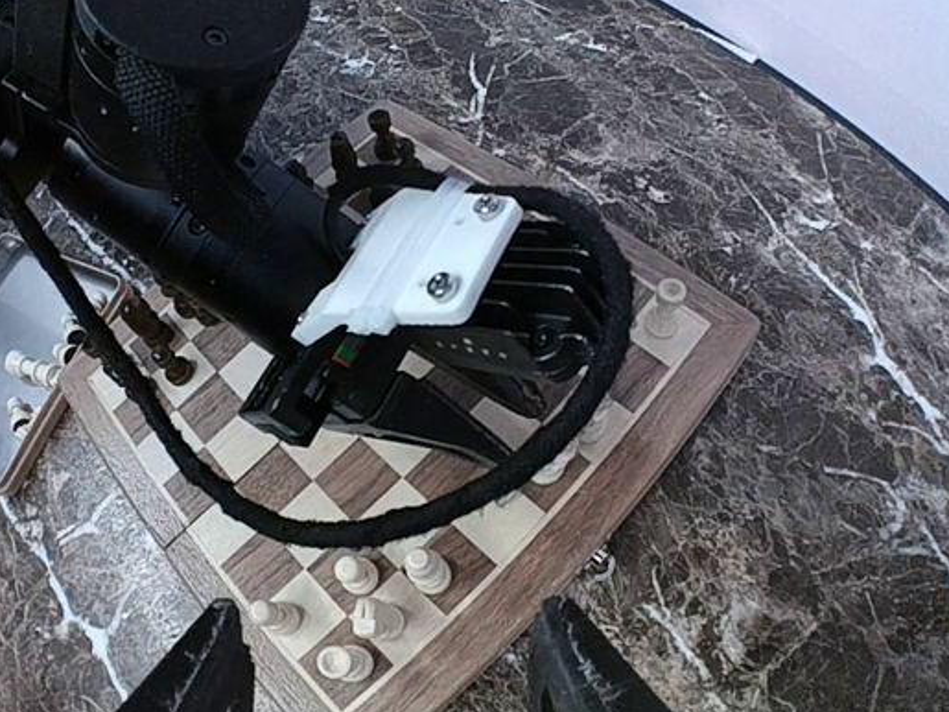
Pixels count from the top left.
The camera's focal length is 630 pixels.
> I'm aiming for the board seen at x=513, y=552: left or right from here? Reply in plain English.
To center on the board seen at x=513, y=552, the arm must translate right.
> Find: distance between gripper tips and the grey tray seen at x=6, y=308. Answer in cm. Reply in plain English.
The distance separating the grey tray seen at x=6, y=308 from the fingertips is 44.9 cm.
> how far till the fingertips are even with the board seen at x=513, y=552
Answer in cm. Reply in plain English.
The forward offset of the board seen at x=513, y=552 from the gripper's fingertips along the tool axis is 12.1 cm.
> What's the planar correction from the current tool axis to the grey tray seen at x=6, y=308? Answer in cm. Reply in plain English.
The alignment correction needed for the grey tray seen at x=6, y=308 in the gripper's frame is 29.7 cm left and 9.7 cm down.
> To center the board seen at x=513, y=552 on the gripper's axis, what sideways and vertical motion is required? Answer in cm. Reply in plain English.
Aligning the claw with the board seen at x=513, y=552 in the gripper's frame takes 5.2 cm right and 11.4 cm down.
